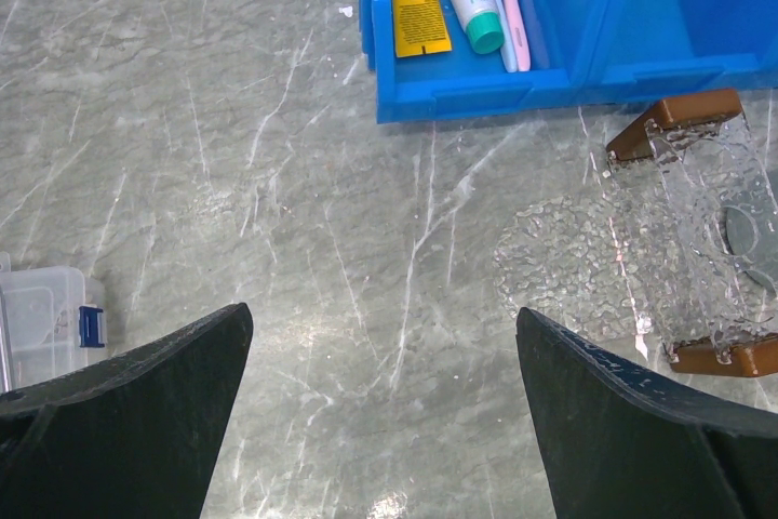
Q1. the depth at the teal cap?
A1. Approximately 368 mm

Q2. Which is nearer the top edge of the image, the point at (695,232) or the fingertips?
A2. The point at (695,232)

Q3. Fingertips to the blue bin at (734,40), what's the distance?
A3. Approximately 402 mm

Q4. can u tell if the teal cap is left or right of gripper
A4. Right

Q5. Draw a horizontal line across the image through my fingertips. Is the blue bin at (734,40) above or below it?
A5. Above

